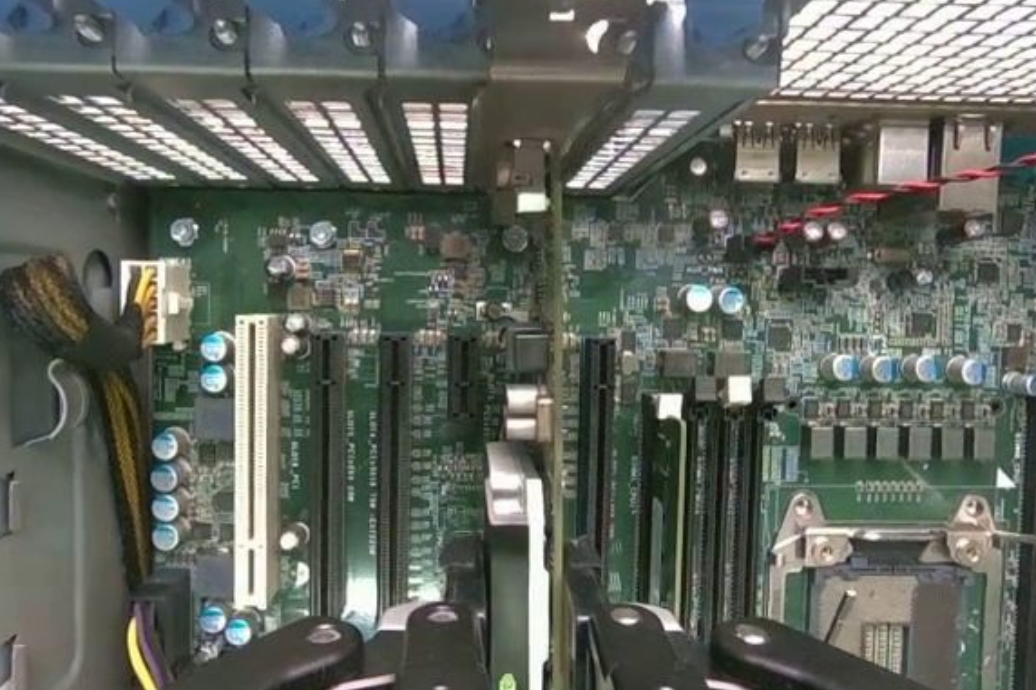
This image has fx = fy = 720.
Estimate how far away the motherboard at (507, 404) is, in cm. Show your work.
Physical size ≈ 27.5 cm
Edges: (152, 380), (1025, 440)
Size in the image = sqrt((1025 - 152)^2 + (440 - 380)^2) = 875 px
Distance = focal length * physical size / size in the image = 720 * 27.5 / 875 = 22.6 cm
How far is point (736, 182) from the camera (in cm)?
20.6
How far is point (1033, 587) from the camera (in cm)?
22.6
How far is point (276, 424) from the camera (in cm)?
21.4
